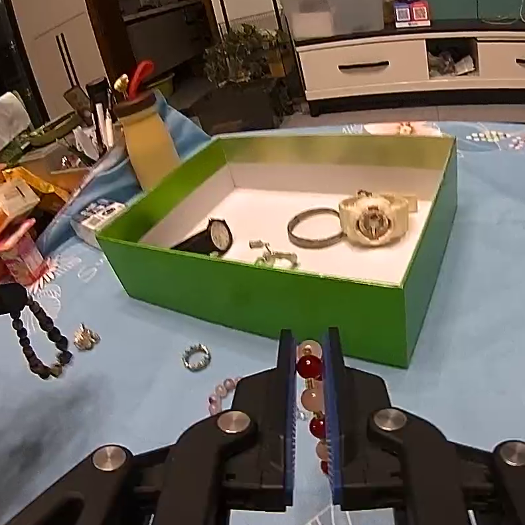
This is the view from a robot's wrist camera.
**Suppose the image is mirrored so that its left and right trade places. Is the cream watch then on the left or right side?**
Left.

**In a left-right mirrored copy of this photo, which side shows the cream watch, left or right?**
Left.

